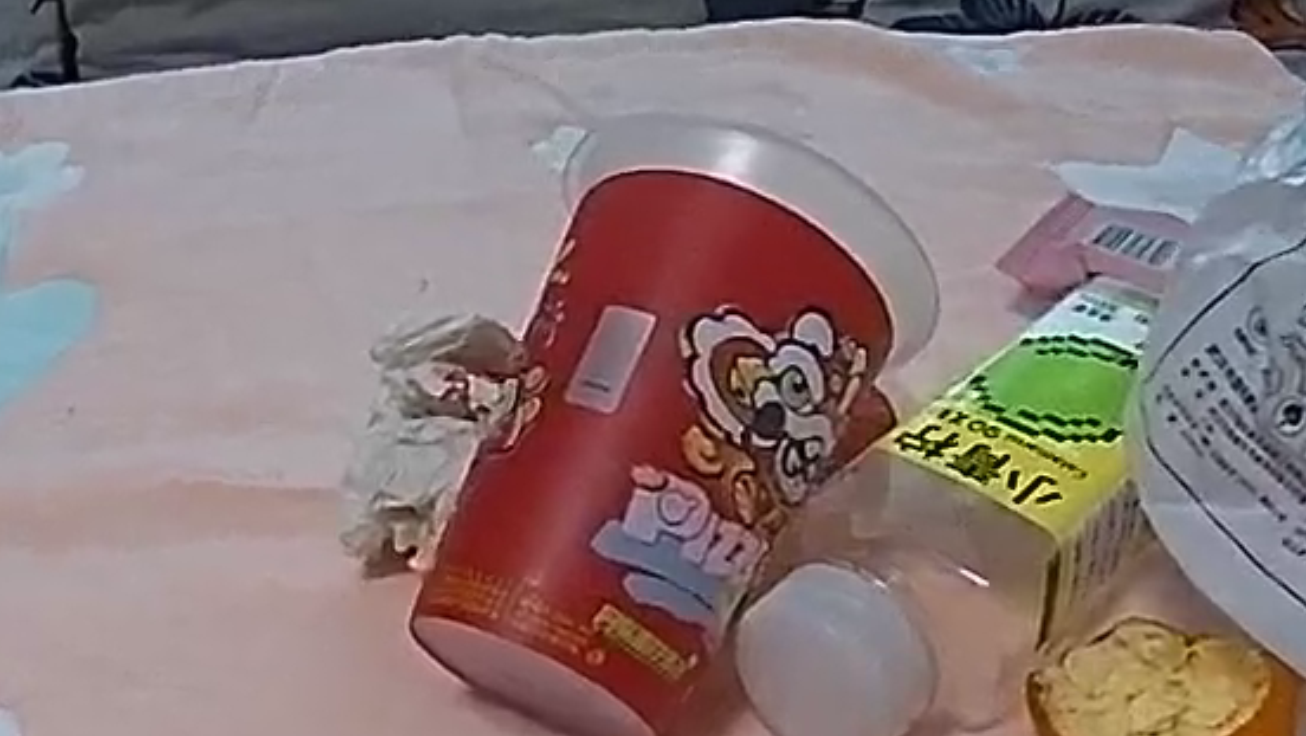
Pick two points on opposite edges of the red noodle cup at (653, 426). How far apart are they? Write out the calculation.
Actual size ≈ 6.6 cm
Edges: (514, 373), (817, 489)
Size in pixels = √((817 - 514)² + (489 - 373)²) = 324 px
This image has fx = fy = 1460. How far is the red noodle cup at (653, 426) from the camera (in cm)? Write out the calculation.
Distance = focal length · actual size / size in pixels = 1460 · 6.6 / 324 = 29.7 cm
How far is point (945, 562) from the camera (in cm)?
29.7
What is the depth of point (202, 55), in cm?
125.3
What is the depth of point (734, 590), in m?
0.288
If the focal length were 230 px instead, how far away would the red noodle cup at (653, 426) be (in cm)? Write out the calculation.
Distance = focal length · actual size / size in pixels = 230 · 6.6 / 324 = 4.7 cm
